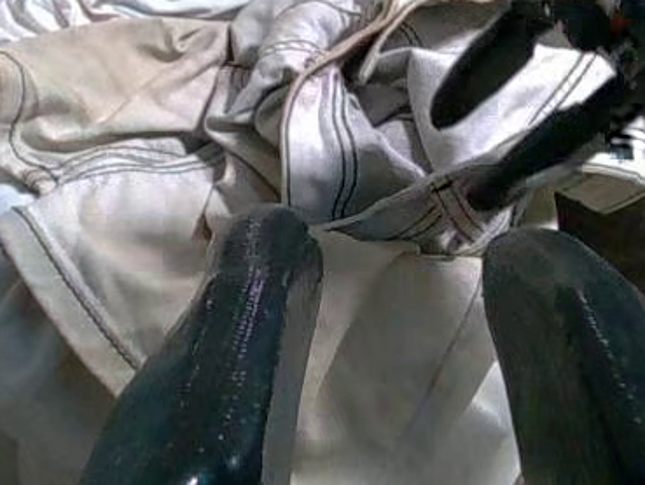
Out of the spot at [60, 312] and the spot at [235, 41], which is closer in? Answer in a sentence. Answer: The spot at [60, 312] is in front.
Out of the spot at [635, 56] and the spot at [479, 440], which is closer in? Answer in a sentence. Answer: The spot at [635, 56] is in front.
How far is the spot at [60, 312] to the spot at [83, 419]? Tell me briefly. Answer: Roughly 0.046m in a straight line.
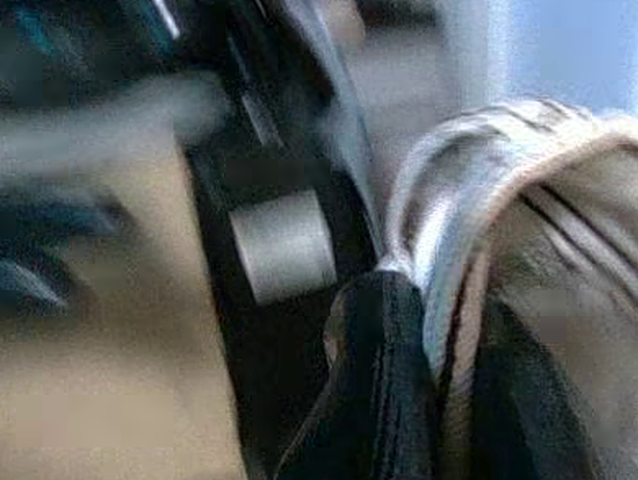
How far is the spot at [478, 290] to the spot at [503, 344]? Tell me briefly. Answer: Roughly 0.007m in a straight line.
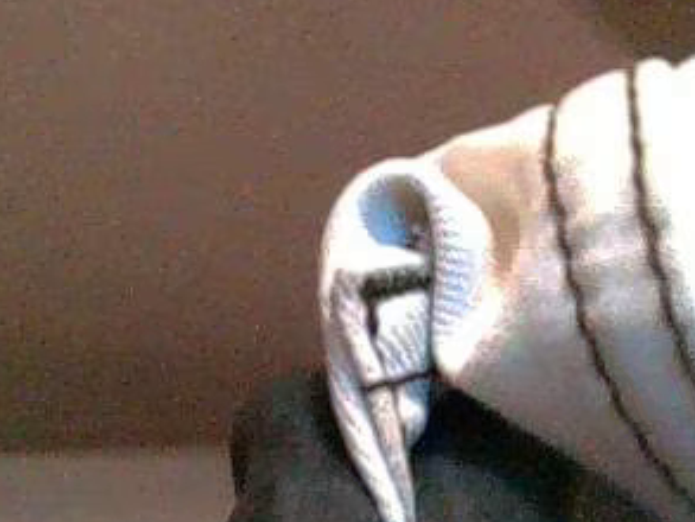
How far is the spot at [399, 478] to the spot at [511, 345]? Tell me briefly. Answer: Roughly 0.013m in a straight line.
